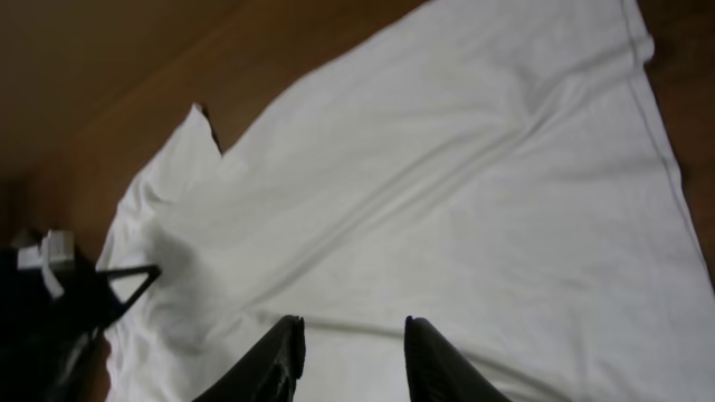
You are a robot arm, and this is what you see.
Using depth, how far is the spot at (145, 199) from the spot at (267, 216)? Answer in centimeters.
24.8 cm.
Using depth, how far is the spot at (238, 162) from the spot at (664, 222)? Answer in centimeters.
40.1 cm.
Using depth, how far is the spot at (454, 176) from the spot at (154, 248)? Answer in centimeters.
42.8 cm.
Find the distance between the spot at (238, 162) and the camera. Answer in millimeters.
437 mm.
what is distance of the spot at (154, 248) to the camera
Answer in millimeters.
508 mm.
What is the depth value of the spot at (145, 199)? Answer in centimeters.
53.2 cm.
